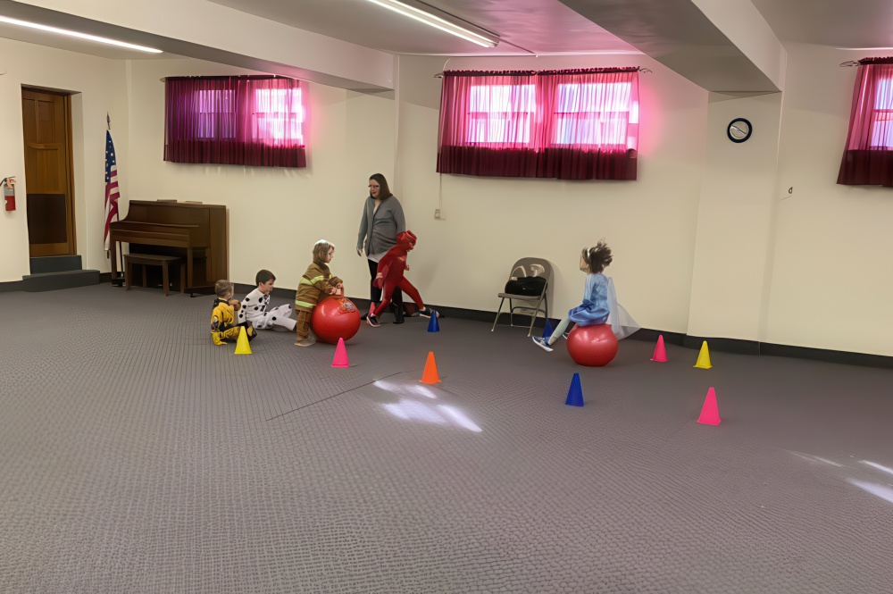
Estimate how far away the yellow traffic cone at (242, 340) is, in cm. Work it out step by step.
Edge pixels: (242, 325), (242, 354)
Actual size: about 24.4 cm
Size in the image = 354 - 325 = 29 px
Focal length: about 750 px
Distance = focal length * actual size / size in the image = 750 * 24.4 / 29 = 631.0 cm
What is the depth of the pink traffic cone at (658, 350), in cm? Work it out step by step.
Edge pixels: (661, 334), (653, 361)
Actual size: about 25.1 cm
Size in the image = sqrt((661 - 653)^2 + (361 - 334)^2) = 28 px
Distance = focal length * actual size / size in the image = 750 * 25.1 / 28 = 672.3 cm
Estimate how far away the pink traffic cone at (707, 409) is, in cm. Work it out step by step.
Edge pixels: (713, 387), (701, 423)
Actual size: about 25.1 cm
Size in the image = sqrt((713 - 701)^2 + (423 - 387)^2) = 38 px
Distance = focal length * actual size / size in the image = 750 * 25.1 / 38 = 495.4 cm
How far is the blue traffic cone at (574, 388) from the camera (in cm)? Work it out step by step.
Edge pixels: (575, 372), (575, 406)
Actual size: about 23.3 cm
Size in the image = 406 - 372 = 34 px
Distance = focal length * actual size / size in the image = 750 * 23.3 / 34 = 514.0 cm
